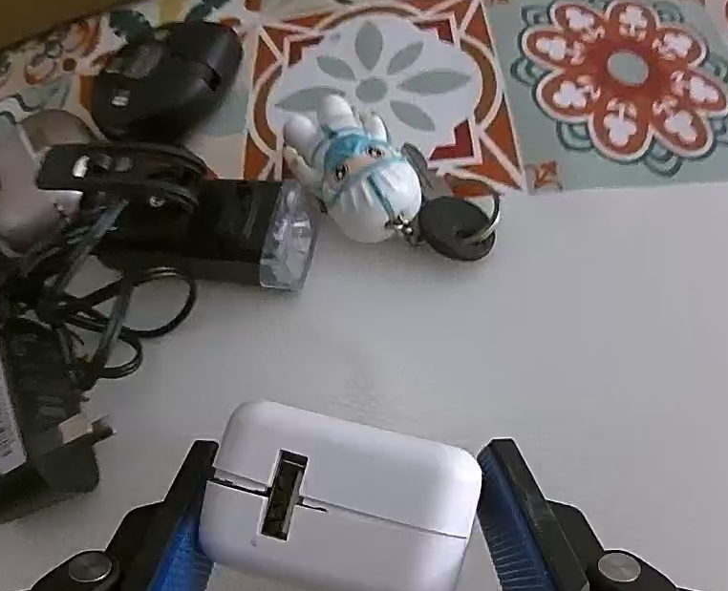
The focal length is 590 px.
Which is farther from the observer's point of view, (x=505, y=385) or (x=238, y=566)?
(x=505, y=385)

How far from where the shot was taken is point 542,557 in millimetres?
78

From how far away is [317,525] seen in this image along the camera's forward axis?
85mm

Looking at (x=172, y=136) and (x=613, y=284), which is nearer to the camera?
(x=613, y=284)

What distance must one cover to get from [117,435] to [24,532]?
0.050m

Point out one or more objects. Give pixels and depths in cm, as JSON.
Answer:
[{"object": "white USB charger", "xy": [340, 506], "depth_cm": 8.5}, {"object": "bare counter", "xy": [727, 372], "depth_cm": 13.8}]

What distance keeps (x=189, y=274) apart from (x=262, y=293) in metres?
0.023

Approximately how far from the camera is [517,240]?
0.164m

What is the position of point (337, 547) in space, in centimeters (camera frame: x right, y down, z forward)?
(-0.4, 3.8, 8.4)

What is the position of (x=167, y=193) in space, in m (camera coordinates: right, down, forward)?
(-0.050, -0.026, 0.143)

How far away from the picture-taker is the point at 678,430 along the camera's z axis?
135 millimetres

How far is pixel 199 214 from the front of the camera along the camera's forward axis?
0.158 meters

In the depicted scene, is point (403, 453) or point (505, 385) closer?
point (403, 453)

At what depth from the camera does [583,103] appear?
0.586 feet

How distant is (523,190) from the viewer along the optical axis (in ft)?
0.559

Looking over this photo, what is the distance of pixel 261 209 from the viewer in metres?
0.158

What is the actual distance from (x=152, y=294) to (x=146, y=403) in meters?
0.036

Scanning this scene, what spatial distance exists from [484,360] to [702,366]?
0.061 meters
